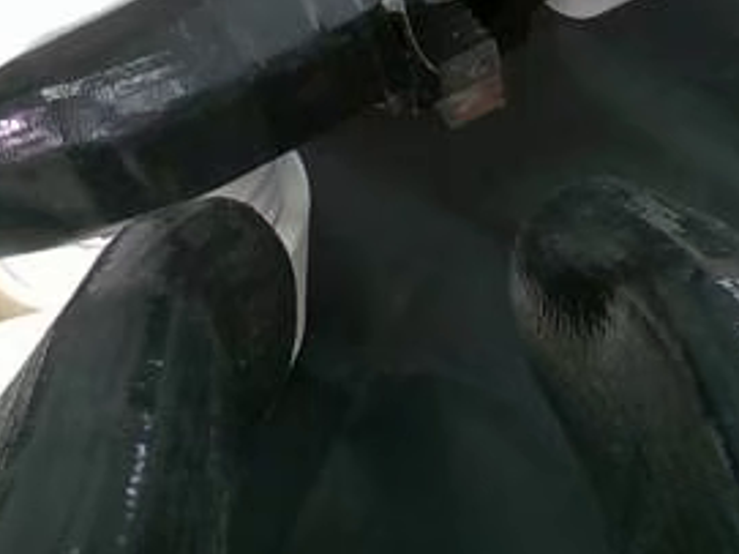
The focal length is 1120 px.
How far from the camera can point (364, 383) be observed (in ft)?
0.628

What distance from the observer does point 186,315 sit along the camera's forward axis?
75 millimetres

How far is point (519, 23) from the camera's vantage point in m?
0.154

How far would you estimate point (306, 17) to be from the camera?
0.422ft

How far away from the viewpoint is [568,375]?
0.093m

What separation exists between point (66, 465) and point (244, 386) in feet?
0.080

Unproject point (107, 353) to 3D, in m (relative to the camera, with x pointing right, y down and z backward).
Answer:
(-0.017, 0.005, -0.070)

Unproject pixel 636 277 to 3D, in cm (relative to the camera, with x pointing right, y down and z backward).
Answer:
(1.8, 0.0, -7.8)

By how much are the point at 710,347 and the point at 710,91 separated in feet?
0.617

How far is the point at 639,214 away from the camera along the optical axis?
3.37 inches

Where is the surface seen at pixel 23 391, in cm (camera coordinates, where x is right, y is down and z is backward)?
(-2.2, 0.7, -7.0)

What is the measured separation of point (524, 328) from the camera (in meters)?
0.107

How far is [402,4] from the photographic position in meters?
0.134

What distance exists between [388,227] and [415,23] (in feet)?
0.273

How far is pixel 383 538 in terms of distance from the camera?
17.2 centimetres

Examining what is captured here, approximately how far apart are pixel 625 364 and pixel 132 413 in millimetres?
35

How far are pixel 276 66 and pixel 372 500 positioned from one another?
77 millimetres
